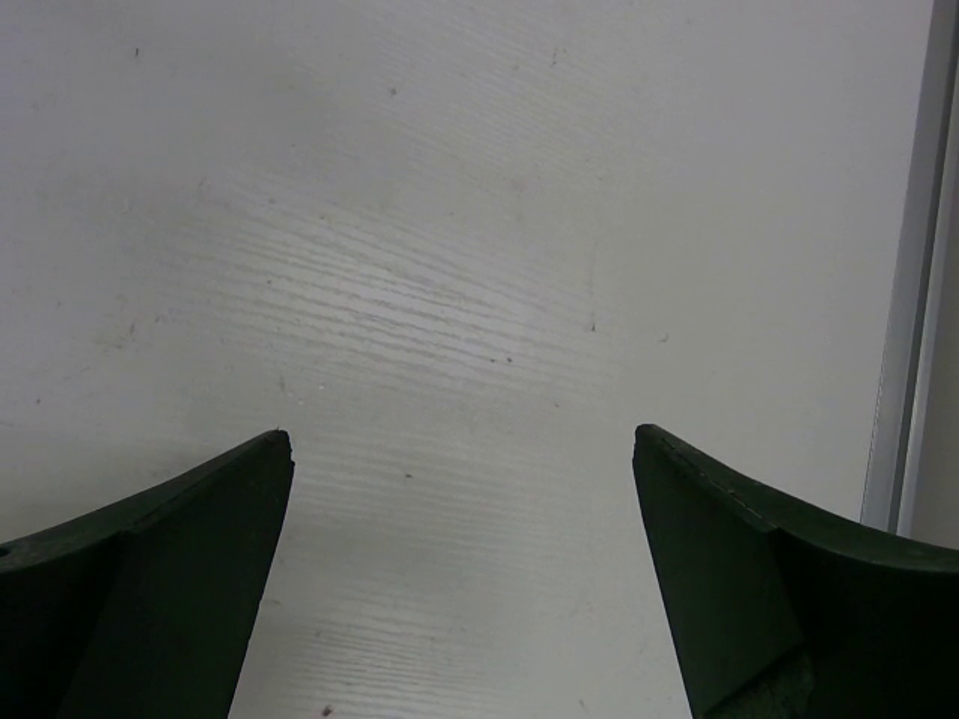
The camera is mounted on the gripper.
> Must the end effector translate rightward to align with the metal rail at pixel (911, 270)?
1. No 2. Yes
2
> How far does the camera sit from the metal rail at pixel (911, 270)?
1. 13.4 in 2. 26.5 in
1
